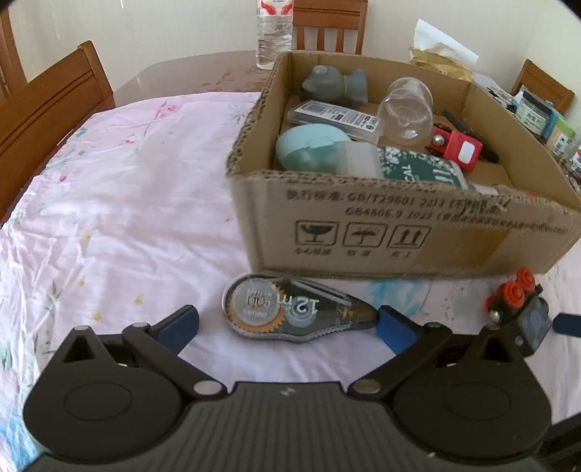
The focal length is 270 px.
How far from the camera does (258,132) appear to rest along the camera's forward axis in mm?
145

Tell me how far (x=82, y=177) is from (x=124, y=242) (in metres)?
0.136

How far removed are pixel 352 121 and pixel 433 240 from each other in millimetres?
149

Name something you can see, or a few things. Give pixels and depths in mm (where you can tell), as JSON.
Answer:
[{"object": "cardboard box", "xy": [399, 232], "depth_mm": 125}, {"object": "water bottle", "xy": [274, 32]}, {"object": "clear correction-tape dispenser", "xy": [290, 309]}]

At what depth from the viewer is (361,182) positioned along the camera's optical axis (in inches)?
4.07

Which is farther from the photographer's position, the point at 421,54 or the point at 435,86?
the point at 421,54

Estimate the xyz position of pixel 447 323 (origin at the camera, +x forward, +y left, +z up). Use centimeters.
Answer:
(14.4, -10.1, -5.0)

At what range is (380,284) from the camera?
6.33 inches

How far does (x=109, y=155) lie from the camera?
0.812 ft

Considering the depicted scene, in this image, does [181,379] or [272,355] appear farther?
[272,355]

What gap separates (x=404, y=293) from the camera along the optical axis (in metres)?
0.157

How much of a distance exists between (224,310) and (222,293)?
0.66 inches

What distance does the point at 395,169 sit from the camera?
0.464 feet

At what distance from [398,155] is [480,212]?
0.062 metres

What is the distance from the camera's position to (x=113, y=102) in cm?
36.5

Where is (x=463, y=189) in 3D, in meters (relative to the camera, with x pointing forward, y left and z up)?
(0.103, -0.081, 0.025)

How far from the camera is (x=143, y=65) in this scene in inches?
39.00

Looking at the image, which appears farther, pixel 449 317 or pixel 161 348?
pixel 449 317
